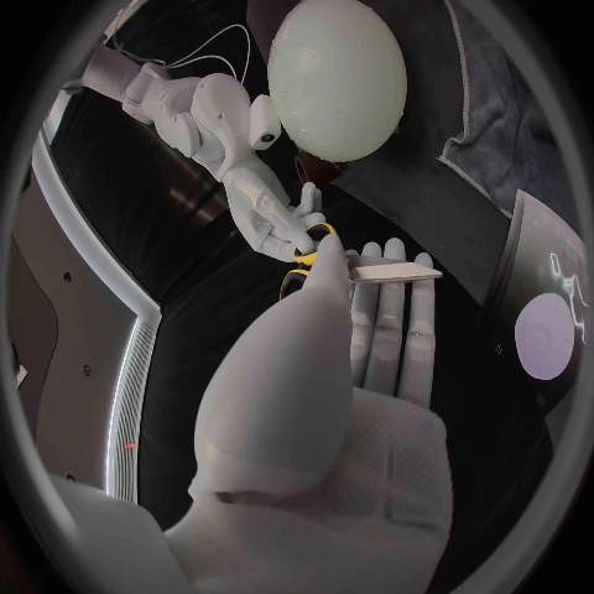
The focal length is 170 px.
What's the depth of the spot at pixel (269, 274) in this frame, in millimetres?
859 millimetres
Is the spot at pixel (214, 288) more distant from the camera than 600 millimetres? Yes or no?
Yes
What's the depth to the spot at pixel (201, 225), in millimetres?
1040 millimetres
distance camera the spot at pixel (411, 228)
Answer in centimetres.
25.8 centimetres
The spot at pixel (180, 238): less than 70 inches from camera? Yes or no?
Yes
